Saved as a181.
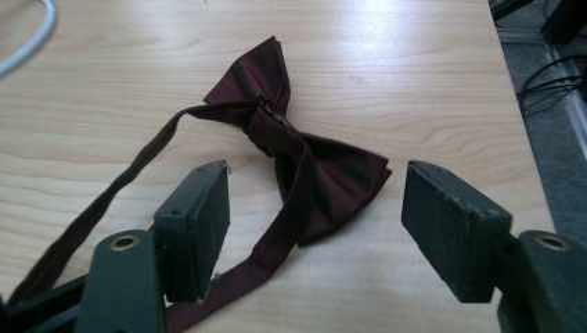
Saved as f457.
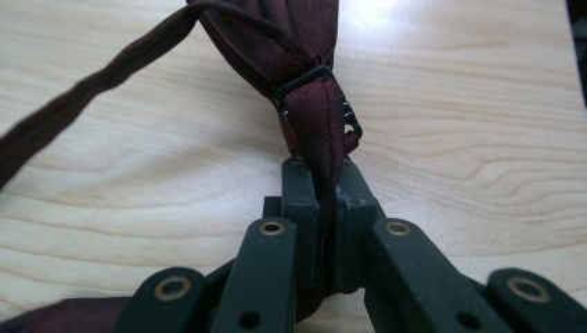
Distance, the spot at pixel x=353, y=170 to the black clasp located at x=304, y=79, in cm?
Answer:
3.1 cm
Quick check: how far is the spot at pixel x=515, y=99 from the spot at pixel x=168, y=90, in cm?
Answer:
16.6 cm
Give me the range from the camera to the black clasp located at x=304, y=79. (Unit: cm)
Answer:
8.8 cm
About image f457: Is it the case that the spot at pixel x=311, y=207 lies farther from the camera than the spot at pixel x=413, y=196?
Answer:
No
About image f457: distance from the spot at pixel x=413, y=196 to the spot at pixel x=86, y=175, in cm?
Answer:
13.8 cm
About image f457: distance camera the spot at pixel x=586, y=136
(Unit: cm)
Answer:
13.7 cm
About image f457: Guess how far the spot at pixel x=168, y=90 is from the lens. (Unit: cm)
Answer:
14.2 cm
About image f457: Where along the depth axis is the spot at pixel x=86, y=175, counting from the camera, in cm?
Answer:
12.7 cm
